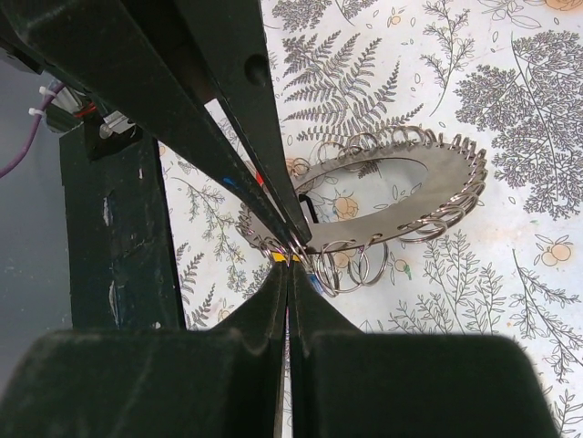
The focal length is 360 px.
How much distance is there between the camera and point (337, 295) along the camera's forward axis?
0.251 meters

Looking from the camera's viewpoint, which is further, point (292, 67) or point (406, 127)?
point (292, 67)

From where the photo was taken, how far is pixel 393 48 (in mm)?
283

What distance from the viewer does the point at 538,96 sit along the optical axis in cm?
23.7

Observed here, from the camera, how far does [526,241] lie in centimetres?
22.1

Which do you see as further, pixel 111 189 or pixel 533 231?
pixel 111 189

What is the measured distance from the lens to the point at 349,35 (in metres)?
0.301

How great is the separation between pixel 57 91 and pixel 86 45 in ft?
1.458

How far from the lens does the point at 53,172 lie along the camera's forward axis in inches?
15.83

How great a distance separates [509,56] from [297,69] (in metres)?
0.162

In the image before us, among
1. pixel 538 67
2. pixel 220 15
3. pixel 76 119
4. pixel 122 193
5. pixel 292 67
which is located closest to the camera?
pixel 220 15

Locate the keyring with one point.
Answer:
(455, 178)

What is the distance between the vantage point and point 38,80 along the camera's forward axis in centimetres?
45.6

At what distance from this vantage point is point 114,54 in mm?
84

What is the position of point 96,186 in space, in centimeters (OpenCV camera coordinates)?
(-20.4, -3.8, 37.1)

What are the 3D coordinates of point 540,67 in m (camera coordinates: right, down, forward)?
(0.169, -0.106, 0.241)

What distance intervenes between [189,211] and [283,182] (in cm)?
20.3

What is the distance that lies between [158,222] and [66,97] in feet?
0.755
